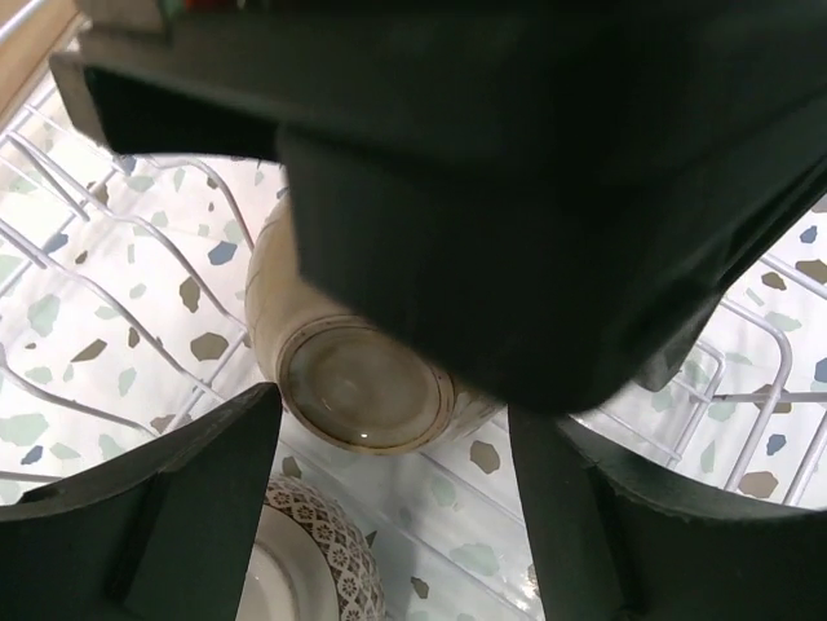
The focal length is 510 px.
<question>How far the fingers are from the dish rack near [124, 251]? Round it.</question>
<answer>around 20 centimeters</answer>
